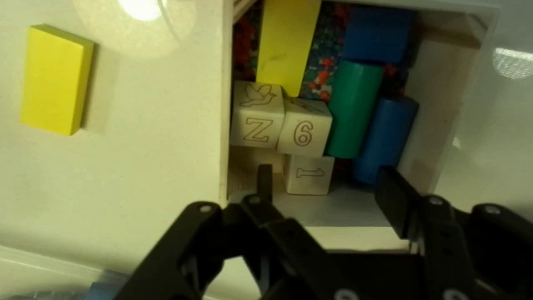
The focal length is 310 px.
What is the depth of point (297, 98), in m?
0.198
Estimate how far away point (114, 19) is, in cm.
18.0
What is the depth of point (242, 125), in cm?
17.5
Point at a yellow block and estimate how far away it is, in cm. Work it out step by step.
Position in the image: (53, 81)
Endpoints: (45, 129), (63, 30)
Apparent size = √((63 - 45)² + (129 - 30)²) = 101 px
True size ≈ 6.1 cm
Depth = focal length × true size / apparent size = 310 × 6.1 / 101 = 18.7 cm
